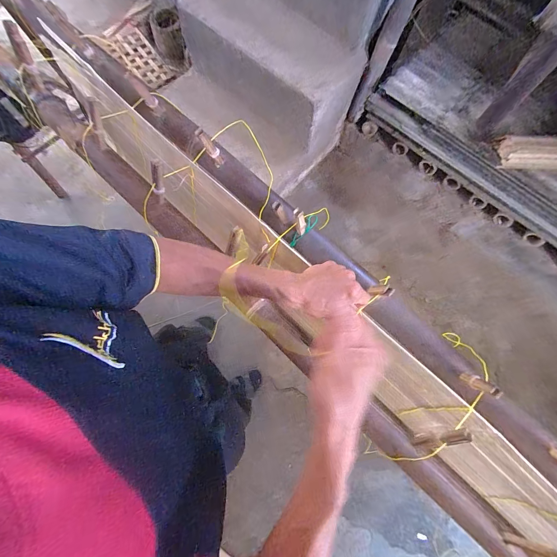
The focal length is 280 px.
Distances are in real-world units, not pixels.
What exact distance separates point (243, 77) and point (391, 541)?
1898 millimetres

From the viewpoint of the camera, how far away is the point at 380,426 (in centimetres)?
39.5

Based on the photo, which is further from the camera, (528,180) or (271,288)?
(528,180)

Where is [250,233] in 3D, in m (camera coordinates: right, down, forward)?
(-0.045, -0.073, 0.451)

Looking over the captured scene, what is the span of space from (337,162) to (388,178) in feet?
0.880

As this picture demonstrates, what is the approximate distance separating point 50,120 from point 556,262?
66.14 inches

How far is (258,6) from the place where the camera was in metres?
1.152

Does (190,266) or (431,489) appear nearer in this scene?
(190,266)

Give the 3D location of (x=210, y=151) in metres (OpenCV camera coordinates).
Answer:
(-0.109, -0.202, 0.446)

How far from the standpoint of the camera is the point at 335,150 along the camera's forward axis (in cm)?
144.5

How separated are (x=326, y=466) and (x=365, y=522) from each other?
119.8 cm

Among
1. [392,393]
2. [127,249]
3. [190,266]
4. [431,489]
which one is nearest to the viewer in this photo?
[127,249]

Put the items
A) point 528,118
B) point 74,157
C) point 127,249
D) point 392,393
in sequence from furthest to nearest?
1. point 74,157
2. point 528,118
3. point 392,393
4. point 127,249

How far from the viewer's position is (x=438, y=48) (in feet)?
3.750

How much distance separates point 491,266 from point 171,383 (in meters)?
1.494

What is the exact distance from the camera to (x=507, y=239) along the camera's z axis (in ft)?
3.962

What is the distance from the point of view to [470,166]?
1.119 metres

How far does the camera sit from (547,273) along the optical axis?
119.1 centimetres

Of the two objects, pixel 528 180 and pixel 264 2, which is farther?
pixel 264 2

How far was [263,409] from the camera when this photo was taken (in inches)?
46.32

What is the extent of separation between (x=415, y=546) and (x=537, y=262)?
4.045 ft

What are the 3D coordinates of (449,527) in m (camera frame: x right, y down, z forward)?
(0.642, 0.937, 1.054)

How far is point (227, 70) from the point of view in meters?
1.145
